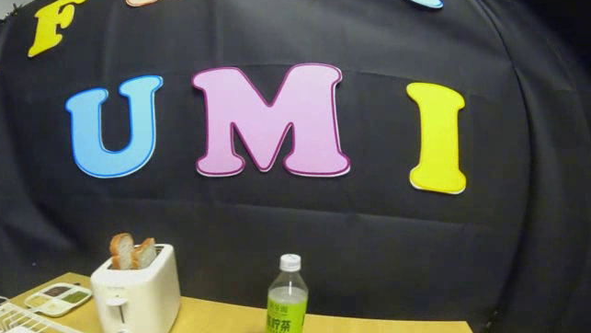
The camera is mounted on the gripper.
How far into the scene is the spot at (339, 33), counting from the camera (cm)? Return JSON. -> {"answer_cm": 68.8}
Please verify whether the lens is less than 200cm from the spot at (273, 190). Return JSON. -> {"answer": true}
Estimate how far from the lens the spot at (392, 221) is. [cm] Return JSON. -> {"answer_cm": 66.5}
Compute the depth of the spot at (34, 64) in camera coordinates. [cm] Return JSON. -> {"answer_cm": 71.2}
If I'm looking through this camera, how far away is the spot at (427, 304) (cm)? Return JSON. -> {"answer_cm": 66.1}
